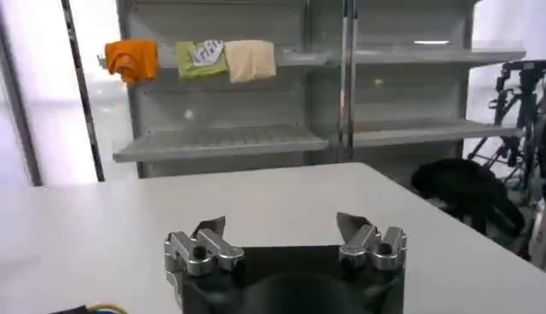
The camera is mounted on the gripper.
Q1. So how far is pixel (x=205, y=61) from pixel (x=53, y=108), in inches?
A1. 44.8 in

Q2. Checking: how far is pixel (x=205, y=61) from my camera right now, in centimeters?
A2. 109.1 cm

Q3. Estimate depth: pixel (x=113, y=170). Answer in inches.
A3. 51.8 in

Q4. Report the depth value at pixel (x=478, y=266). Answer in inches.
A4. 12.6 in

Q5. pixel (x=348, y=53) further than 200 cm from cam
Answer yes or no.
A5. no

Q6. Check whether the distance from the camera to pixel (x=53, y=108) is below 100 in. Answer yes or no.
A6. yes

